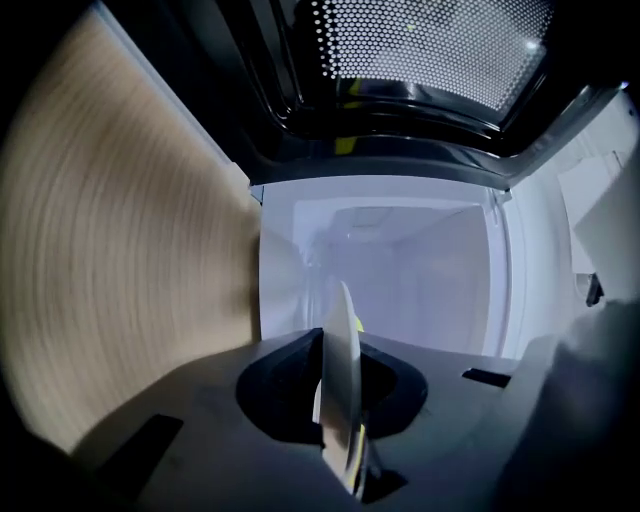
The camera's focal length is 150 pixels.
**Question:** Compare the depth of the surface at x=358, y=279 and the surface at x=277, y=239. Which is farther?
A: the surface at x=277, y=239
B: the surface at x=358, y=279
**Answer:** B

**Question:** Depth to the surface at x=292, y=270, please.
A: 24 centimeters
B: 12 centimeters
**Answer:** B

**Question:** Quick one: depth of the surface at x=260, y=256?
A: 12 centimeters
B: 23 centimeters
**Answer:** A

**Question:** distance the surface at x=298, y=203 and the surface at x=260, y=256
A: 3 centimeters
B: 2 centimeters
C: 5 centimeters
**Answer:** C

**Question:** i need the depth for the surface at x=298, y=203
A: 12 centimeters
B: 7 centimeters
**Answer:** A

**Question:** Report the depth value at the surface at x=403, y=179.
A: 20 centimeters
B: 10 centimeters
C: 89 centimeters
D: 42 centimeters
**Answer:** B

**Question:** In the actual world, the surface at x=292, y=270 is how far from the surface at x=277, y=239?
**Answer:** 3 centimeters

